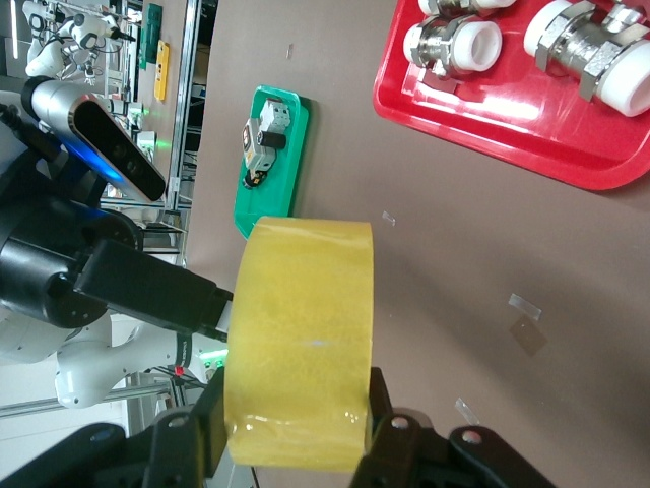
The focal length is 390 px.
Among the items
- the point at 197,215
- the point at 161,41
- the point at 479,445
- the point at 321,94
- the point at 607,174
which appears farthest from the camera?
the point at 161,41

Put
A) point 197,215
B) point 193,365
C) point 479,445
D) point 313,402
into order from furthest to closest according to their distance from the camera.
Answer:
point 197,215 > point 193,365 > point 313,402 > point 479,445

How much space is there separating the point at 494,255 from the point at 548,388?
4.89 inches

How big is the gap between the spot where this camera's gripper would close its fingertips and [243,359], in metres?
0.04

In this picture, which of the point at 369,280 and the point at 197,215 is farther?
the point at 197,215

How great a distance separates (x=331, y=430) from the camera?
0.14m

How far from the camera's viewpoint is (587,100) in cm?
27.3

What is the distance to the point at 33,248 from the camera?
243mm

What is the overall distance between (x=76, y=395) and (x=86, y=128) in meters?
0.76

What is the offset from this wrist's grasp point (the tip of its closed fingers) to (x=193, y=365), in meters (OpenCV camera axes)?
(-0.332, 0.247, 0.838)

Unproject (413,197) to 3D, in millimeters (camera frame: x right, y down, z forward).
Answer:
(104, -58, 476)

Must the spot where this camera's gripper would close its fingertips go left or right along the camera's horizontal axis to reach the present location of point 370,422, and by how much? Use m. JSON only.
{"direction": "right", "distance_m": 0.024}

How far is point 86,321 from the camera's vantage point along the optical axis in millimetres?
259

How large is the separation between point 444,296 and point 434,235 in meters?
0.07

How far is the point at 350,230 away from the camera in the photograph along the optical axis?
166 millimetres

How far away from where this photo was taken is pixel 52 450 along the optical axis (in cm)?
10.1

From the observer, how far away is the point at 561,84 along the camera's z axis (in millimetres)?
323

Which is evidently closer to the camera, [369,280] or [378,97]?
[369,280]

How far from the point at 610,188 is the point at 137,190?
334 mm

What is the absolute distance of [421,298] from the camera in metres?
0.46

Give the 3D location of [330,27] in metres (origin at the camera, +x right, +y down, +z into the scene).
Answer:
(0.005, -0.368, 0.661)

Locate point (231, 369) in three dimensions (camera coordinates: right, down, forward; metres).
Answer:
(-0.034, 0.044, 0.139)

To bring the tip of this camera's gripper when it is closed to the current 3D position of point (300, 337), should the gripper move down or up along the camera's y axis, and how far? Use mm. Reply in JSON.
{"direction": "up", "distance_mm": 28}

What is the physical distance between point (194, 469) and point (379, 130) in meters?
0.51

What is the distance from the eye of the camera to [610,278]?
29.1 cm

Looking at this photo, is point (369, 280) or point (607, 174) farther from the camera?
point (607, 174)

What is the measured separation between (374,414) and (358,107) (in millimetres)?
531
